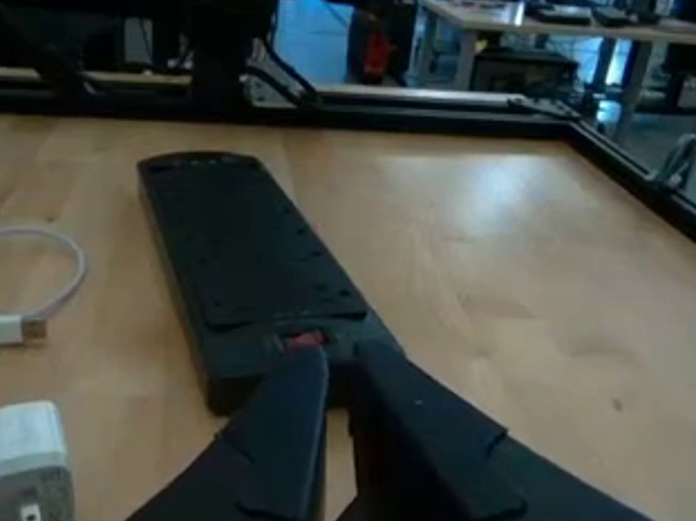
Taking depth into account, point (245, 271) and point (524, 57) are 333.3 cm apart.
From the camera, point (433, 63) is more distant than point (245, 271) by 320.7 cm.
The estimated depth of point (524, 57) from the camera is 348.5 cm.
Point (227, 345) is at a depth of 34.5 cm.
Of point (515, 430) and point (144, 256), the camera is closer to point (515, 430).
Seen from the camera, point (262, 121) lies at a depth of 75.8 cm.
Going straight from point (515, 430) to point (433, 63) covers 344.6 cm.
